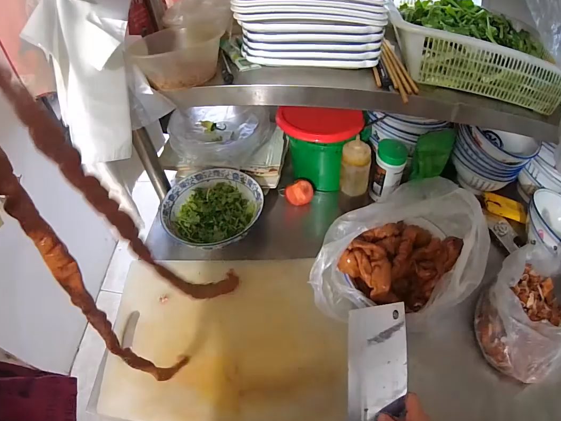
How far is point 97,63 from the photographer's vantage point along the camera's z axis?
382mm

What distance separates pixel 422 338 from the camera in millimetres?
483

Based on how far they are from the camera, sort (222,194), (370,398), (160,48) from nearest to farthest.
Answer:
1. (370,398)
2. (160,48)
3. (222,194)

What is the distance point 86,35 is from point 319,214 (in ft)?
2.076

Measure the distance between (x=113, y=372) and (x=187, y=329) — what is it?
0.529 ft

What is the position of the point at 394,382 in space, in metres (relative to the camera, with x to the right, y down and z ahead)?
(0.159, 0.217, 0.369)

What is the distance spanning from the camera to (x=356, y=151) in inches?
23.48

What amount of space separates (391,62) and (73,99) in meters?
0.535

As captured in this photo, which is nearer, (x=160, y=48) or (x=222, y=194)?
(x=160, y=48)

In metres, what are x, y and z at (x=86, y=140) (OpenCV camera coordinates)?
(-0.281, -0.110, 0.414)

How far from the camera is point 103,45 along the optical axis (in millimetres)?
378

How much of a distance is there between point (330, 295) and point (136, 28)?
26.01 inches

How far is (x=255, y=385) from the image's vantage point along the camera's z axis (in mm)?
472

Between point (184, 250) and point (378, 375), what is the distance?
18.66 inches

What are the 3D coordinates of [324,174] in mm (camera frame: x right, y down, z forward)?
(102, -82, 744)

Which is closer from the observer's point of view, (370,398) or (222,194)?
(370,398)

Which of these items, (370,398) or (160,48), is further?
(160,48)

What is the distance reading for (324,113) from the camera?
675mm

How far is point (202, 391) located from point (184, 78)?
511 mm

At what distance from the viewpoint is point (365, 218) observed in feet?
1.637

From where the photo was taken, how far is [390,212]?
482mm

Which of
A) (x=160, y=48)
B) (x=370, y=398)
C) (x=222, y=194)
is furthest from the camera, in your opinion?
(x=222, y=194)

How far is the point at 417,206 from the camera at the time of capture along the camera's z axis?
469 mm
